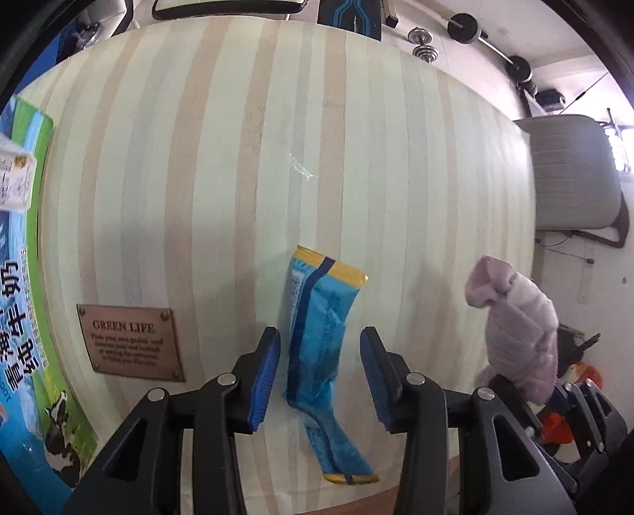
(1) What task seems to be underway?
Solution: Picking up a small packet
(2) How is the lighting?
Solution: Bright, with soft shadows
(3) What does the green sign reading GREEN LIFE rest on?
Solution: The sign is brown; it's on the striped surface
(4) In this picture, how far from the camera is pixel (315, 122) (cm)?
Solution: 13.2 cm
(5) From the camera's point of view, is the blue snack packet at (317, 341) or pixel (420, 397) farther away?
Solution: the blue snack packet at (317, 341)
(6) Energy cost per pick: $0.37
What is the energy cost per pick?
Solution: $0.37
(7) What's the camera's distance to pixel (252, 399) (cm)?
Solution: 6.6 cm
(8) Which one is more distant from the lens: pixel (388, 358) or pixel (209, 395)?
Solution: pixel (388, 358)
